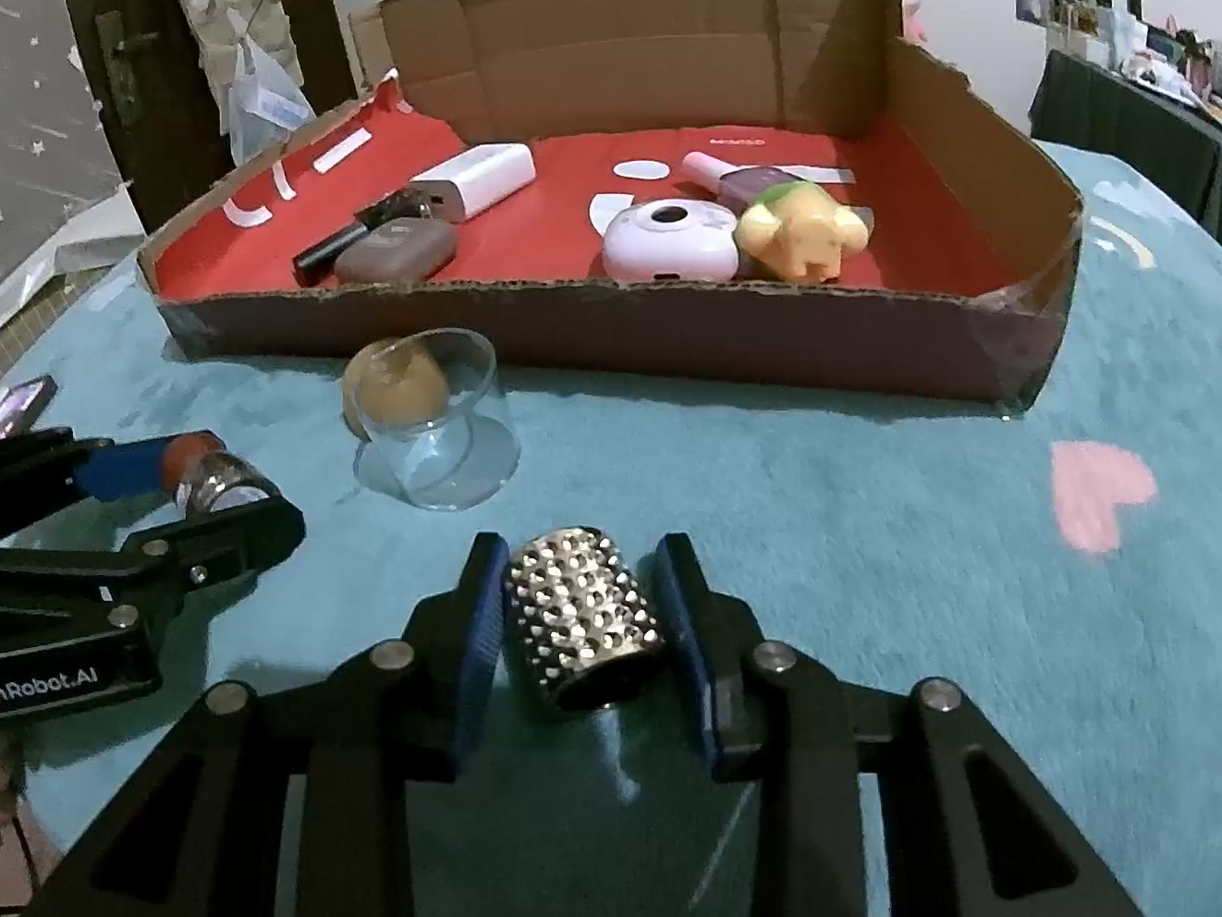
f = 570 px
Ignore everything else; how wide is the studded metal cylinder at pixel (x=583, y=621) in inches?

1.0

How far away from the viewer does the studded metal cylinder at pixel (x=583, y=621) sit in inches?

3.6

